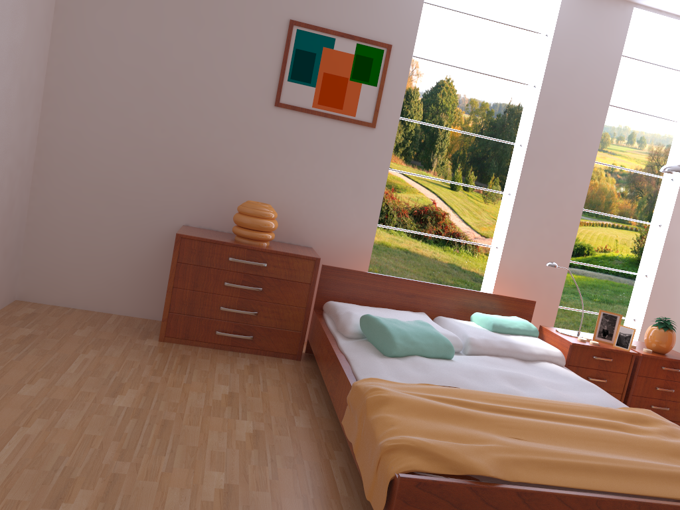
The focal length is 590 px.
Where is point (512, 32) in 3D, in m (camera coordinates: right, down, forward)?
(1.72, -2.21, 5.84)

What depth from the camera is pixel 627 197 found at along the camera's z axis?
5.93 m

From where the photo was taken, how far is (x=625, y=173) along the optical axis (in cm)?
591

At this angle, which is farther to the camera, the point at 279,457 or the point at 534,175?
the point at 534,175

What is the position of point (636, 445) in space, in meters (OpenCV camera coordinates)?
(1.10, 0.71, 2.19)

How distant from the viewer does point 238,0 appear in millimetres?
3470

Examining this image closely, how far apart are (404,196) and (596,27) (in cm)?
252

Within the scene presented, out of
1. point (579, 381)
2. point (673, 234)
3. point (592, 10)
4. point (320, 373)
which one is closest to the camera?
point (579, 381)

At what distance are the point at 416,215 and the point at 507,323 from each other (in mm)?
2700

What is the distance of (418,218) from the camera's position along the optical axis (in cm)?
603

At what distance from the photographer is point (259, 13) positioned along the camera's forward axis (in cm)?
350

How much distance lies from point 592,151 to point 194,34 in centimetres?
268

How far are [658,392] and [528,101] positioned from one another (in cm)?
203

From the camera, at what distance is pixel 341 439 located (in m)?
2.52

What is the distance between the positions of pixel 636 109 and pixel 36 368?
5709 mm

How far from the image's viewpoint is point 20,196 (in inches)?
130

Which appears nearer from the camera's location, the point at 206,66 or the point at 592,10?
the point at 206,66

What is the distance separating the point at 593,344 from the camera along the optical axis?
3.46m

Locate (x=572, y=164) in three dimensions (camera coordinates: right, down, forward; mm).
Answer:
(1569, -613, 3982)

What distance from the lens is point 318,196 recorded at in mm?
3731

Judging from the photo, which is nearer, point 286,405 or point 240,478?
point 240,478

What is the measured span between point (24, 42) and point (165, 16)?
0.79 m

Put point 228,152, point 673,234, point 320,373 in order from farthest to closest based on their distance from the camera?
point 673,234, point 228,152, point 320,373
